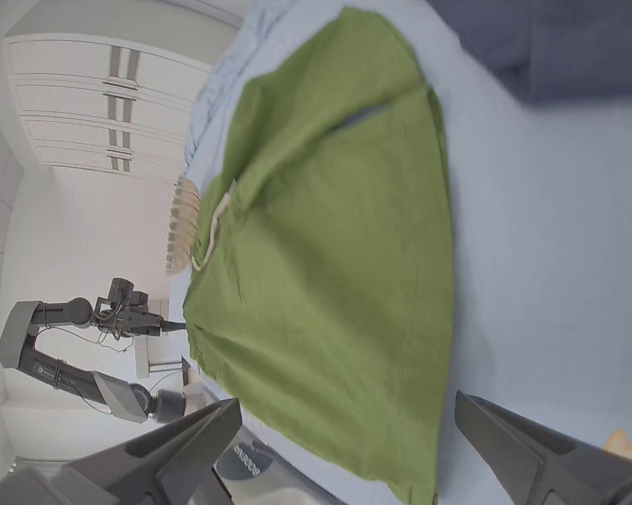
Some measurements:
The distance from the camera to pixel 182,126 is 61 in.
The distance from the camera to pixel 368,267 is 5 in.
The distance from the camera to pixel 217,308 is 12 in.
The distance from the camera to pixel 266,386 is 8 in.
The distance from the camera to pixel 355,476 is 5 in.
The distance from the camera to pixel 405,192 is 5 in.
